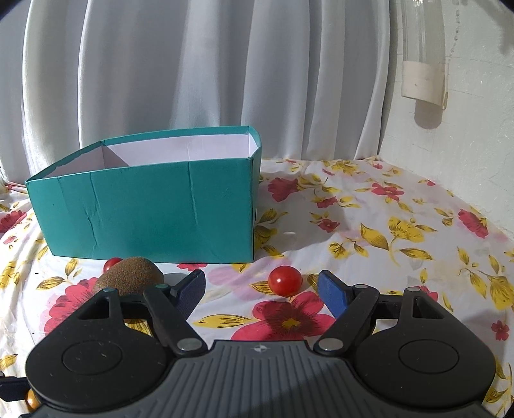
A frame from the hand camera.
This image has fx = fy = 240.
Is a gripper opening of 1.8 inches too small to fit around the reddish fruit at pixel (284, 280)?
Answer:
nope
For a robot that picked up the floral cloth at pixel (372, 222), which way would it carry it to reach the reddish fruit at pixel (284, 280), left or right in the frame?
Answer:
left
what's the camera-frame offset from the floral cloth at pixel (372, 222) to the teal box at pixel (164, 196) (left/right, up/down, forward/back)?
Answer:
left 9.7 inches, then up 1.0 inches, then back 4.4 inches
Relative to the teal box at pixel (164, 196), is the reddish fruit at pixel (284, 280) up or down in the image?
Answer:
down
